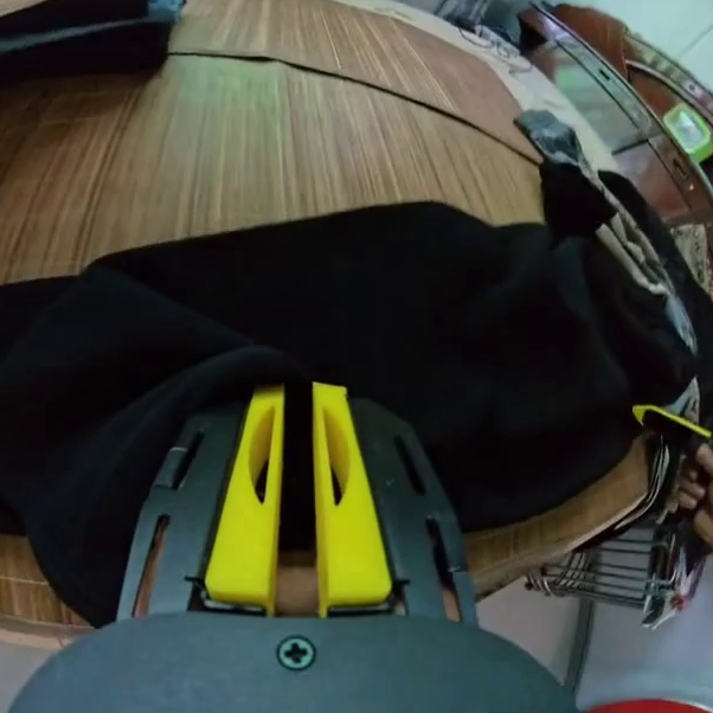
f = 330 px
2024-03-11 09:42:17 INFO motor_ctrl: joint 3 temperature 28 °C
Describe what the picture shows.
A gripper with yellow fingers reaches toward a black piece of fabric spread on a brown, wood-grained surface, with a wire rack and part of a hand at the right.
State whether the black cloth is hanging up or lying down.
Lying down
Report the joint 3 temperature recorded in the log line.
28 °C
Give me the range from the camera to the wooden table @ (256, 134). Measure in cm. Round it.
33 cm
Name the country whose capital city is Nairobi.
Kenya
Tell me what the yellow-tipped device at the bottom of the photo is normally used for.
It is used for gripping and picking up objects.
